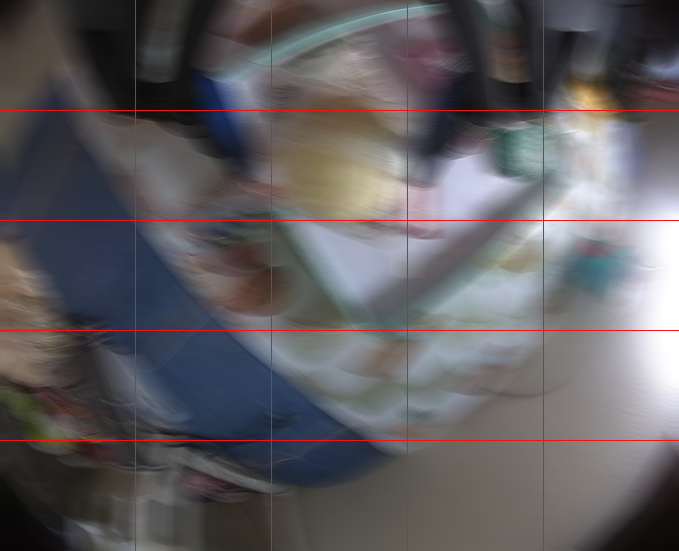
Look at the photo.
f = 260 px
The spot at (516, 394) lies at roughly 29 cm from the camera.
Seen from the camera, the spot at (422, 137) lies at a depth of 9 cm.
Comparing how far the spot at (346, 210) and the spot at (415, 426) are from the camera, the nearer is the spot at (346, 210).
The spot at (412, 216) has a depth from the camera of 18 cm.
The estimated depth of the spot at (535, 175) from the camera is 23 cm.
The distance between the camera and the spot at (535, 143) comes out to 19 cm.
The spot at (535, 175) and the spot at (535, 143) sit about 6 cm from each other.
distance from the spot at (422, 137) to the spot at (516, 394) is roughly 42 cm
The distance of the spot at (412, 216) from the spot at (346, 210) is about 10 cm.
